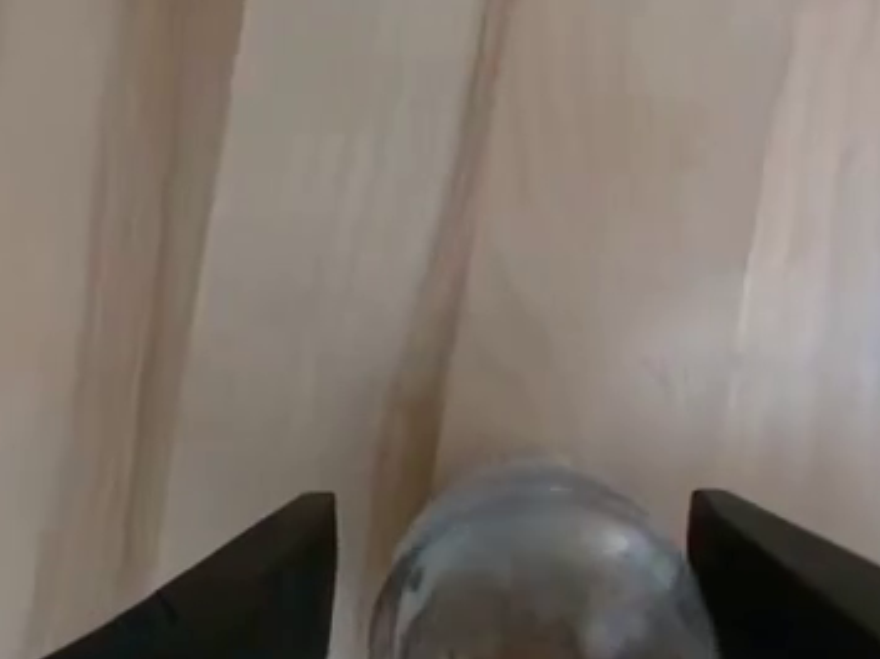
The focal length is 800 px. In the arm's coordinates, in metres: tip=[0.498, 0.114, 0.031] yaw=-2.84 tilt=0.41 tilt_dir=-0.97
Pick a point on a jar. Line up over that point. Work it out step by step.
Jar: at (544, 642)
Where the gripper would land: (511, 521)
Error right in the picture ≈ 0.004 m
Error up in the picture ≈ -0.011 m
Picture right, in the arm's axes = (cos(yaw), sin(yaw)) = (cos(-2.84), sin(-2.84)) = (-0.955, -0.297)
Picture up, in the arm's axes = (-sin(yaw), cos(yaw)) = (0.297, -0.955)
Move = error right × picture right + error up × picture up = 0.004 × (-0.955, -0.297) + (-0.011) × (0.297, -0.955) = (-0.007, 0.009) m
Goal = tip + move = (0.498, 0.114) + (-0.007, 0.009) = (0.491, 0.123) m
Distance to move = √((-0.007)² + 0.009²) = 0.011 m
Lined up already (within 0.02 m)? 0.011 < 0.02, so yes
